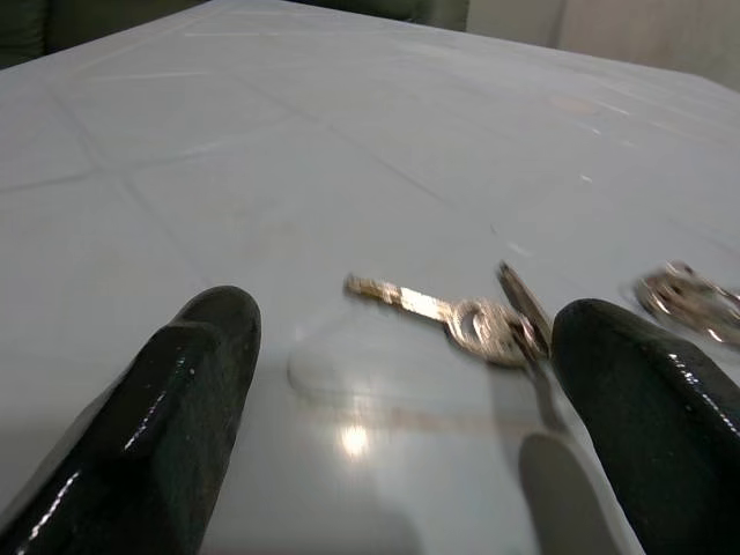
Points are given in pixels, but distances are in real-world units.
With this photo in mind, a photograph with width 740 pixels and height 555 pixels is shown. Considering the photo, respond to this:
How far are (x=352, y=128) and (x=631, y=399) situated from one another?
0.224 metres

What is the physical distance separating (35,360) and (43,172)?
9.9 centimetres

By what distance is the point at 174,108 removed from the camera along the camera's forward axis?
24.9cm

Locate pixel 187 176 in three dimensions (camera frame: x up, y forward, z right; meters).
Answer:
(0.039, 0.186, -0.074)

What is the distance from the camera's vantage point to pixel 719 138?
413mm

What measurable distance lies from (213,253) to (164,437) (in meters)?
0.093

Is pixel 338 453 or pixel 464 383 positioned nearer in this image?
pixel 338 453

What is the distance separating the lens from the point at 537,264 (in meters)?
0.175

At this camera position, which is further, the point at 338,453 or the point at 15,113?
the point at 15,113

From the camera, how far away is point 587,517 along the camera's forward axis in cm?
9.5

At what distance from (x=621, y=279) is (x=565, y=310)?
0.089 m

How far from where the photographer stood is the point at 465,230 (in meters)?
0.188

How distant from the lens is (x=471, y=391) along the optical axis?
0.387 feet

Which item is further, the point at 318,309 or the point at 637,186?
the point at 637,186

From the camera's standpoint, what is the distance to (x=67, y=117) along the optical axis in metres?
0.216

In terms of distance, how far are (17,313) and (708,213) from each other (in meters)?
0.301

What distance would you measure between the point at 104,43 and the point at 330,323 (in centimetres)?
33.0

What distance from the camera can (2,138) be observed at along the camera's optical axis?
0.612ft

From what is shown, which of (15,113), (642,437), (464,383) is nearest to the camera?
(642,437)

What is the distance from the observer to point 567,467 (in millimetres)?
105

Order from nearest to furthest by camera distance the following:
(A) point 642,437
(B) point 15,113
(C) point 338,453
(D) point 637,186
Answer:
(A) point 642,437 < (C) point 338,453 < (B) point 15,113 < (D) point 637,186

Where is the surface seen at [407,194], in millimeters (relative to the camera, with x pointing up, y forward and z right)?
(35, 207, 13)

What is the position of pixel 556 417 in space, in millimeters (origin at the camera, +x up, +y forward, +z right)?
(-35, 116, 44)
